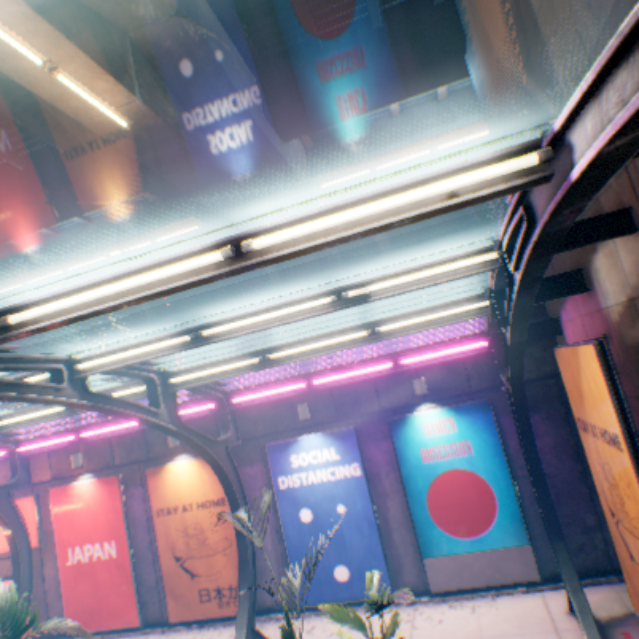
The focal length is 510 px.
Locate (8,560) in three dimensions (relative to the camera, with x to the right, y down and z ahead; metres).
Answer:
(-10.14, 7.79, 16.40)

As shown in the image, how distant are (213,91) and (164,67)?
4.32ft

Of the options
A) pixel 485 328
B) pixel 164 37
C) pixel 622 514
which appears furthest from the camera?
pixel 485 328

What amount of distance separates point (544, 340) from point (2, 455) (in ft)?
53.1

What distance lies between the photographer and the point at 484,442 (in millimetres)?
13149

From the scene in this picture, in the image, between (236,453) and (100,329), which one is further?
(100,329)

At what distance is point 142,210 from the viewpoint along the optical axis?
71.1 ft

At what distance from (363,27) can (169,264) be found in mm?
12990

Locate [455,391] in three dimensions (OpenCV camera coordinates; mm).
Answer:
(3497, 1848, 13503)

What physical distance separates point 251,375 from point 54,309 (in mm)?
10826

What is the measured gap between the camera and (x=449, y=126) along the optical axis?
18.8 m

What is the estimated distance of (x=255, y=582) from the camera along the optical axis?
13022 mm

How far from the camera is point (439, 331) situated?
1376 centimetres

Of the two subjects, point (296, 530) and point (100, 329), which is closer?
point (296, 530)

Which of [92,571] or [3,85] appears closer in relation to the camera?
[3,85]

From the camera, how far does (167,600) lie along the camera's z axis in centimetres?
1489

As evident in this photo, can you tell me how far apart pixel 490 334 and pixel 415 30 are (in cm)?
853

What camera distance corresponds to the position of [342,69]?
14.2 meters

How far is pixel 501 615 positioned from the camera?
1182cm

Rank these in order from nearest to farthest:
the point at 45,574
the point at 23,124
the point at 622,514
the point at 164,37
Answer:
the point at 622,514 < the point at 164,37 < the point at 23,124 < the point at 45,574

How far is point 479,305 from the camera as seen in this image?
31.6ft

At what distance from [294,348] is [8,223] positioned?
44.3ft

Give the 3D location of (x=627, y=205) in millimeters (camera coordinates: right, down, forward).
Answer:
(3903, -1467, 6623)
